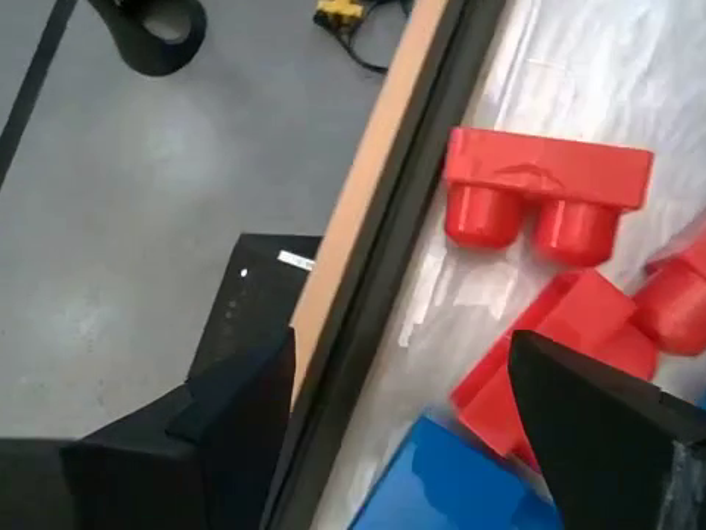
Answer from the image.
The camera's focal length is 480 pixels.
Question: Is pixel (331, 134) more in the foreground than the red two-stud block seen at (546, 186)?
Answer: No

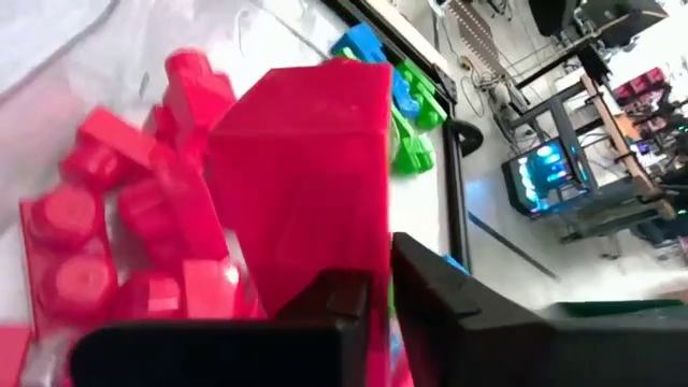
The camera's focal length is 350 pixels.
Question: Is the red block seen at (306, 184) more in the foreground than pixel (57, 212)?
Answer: Yes

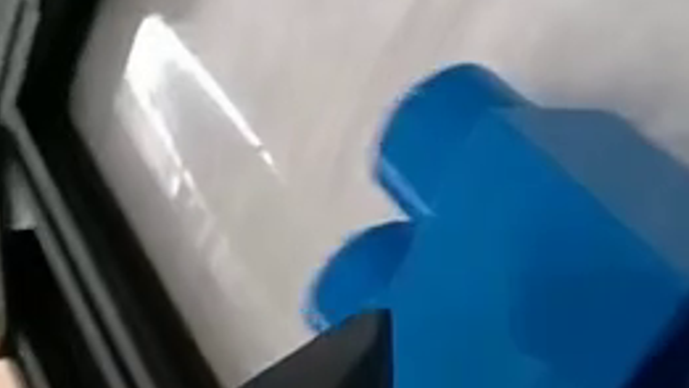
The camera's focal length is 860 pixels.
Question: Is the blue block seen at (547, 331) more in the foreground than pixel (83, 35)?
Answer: Yes

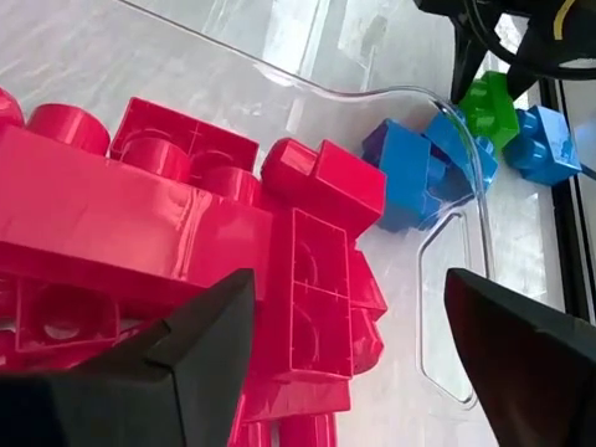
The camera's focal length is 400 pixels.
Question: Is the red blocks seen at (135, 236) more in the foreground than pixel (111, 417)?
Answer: No

